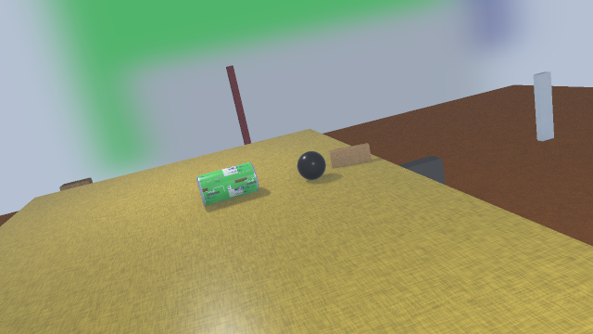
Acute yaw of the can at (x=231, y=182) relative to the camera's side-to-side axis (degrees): 17
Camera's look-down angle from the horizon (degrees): 15
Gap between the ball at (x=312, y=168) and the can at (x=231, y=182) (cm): 9
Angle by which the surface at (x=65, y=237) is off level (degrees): 0
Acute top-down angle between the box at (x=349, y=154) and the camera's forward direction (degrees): 85
